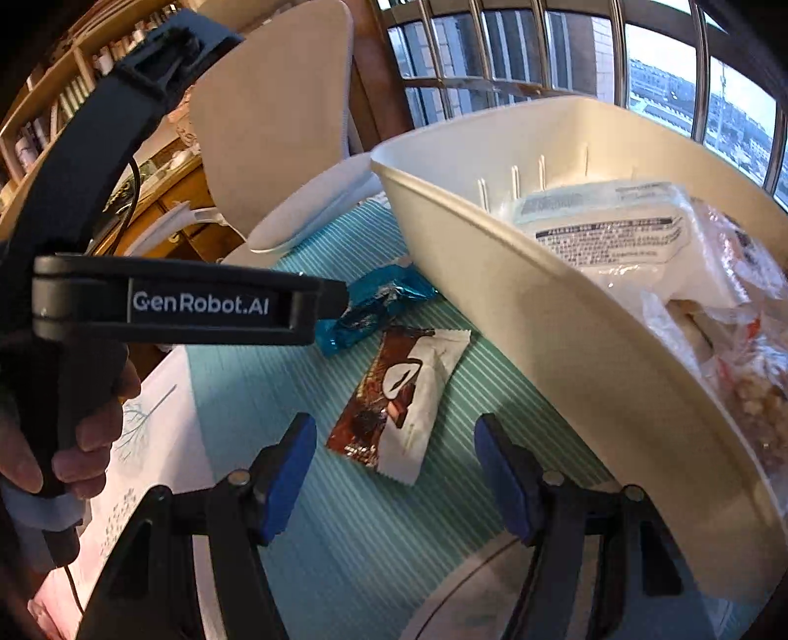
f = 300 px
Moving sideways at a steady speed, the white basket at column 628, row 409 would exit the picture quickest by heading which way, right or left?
right
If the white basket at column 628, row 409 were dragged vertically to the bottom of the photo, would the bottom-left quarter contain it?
no
